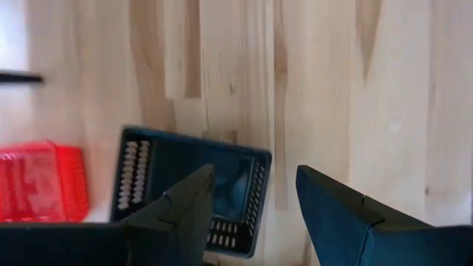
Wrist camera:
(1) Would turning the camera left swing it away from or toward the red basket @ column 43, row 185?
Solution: Toward.
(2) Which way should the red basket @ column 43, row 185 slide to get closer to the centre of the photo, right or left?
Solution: Right.
